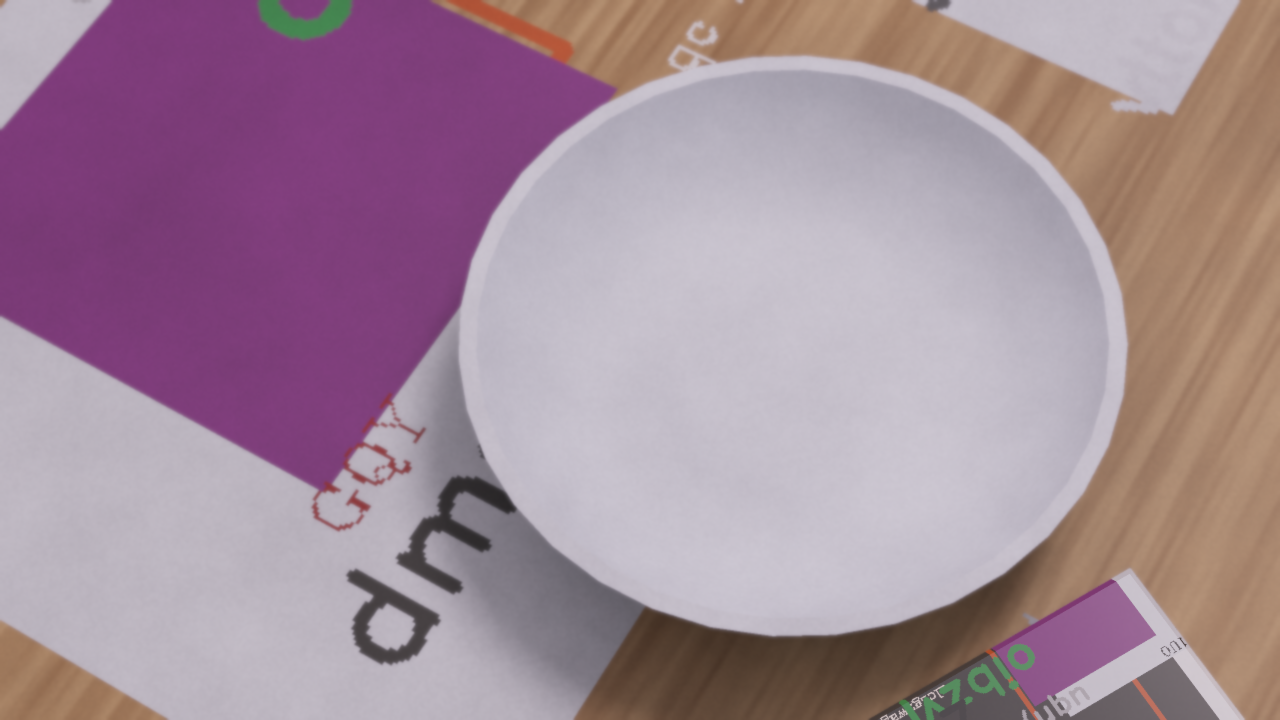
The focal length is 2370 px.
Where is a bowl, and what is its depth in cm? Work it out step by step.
Location: (792, 346)
Endpoints: (459, 346), (1126, 346)
Span in pixels = 1126 - 459 = 667 px
Real span ≈ 11.2 cm
Depth = focal length * real span / span in pixels = 2370 * 11.2 / 667 = 39.8 cm
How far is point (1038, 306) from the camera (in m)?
0.415
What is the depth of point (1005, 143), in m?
0.419
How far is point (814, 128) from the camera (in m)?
0.432
